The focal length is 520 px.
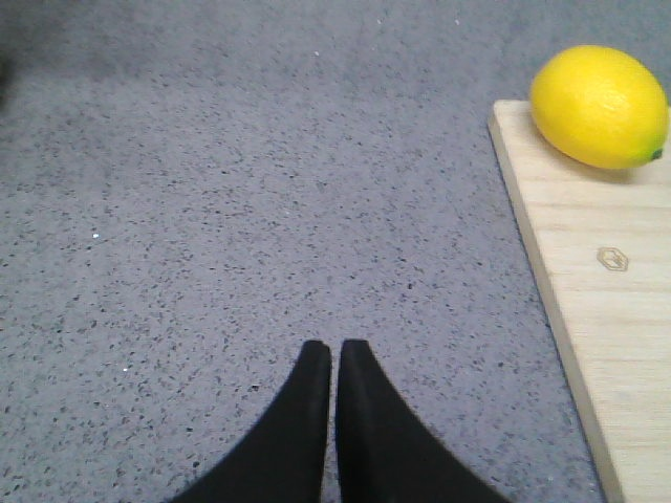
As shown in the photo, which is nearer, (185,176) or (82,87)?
(185,176)

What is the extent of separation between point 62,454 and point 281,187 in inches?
7.32

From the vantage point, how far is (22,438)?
23.4 cm

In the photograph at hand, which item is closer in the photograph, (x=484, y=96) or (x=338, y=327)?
(x=338, y=327)

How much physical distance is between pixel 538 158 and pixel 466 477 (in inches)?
12.04

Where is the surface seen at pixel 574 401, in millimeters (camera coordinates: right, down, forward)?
(118, 85, 259)

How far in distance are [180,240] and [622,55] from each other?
0.285 meters

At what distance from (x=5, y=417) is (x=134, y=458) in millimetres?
65

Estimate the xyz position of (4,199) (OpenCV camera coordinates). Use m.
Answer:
(-0.200, -0.019, 0.316)

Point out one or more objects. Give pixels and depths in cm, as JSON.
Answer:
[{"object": "lemon", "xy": [600, 105], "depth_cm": 29.9}]

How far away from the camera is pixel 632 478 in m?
0.221

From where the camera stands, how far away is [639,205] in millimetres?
319

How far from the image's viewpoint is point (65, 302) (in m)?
0.277

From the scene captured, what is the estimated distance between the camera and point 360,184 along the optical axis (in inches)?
13.46

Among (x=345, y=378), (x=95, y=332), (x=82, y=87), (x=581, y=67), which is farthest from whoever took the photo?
(x=82, y=87)

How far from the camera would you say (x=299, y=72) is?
41.1 centimetres

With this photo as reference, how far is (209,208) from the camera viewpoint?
1.055 feet

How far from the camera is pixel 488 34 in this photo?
1.513ft
